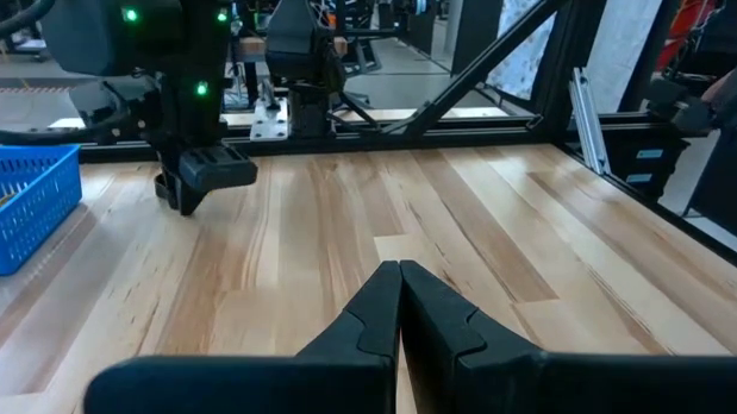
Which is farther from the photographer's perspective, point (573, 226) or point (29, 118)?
point (29, 118)

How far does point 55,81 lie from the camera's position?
3.733 m

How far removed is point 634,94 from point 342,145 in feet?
7.712

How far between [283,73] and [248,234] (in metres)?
0.218

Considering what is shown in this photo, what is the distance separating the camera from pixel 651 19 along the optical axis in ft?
6.645

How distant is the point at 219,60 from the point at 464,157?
13.27 inches

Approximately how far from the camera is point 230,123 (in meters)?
0.611

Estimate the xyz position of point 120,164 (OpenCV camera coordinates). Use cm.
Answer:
(-31.4, -5.4, 48.4)

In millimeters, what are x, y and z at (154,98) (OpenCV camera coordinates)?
(-172, -88, 308)

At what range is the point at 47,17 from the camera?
0.771 feet

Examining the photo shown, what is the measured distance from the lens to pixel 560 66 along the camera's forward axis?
1.741 ft

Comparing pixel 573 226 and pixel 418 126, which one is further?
pixel 418 126

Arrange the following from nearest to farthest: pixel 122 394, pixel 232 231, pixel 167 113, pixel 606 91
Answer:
pixel 122 394 → pixel 167 113 → pixel 232 231 → pixel 606 91

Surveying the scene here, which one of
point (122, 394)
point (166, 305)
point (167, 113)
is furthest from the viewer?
point (167, 113)

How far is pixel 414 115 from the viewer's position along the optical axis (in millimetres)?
545

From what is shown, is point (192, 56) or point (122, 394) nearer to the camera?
point (122, 394)

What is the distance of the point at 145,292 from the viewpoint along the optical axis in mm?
297

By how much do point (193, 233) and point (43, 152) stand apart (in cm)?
18.8

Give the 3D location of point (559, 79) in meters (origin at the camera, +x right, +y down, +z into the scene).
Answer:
(0.265, -0.178, 0.538)

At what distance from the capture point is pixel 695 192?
194.7cm

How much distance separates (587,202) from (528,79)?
10.321ft

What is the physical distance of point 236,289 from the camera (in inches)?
11.91

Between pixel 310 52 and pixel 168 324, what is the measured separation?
0.327m
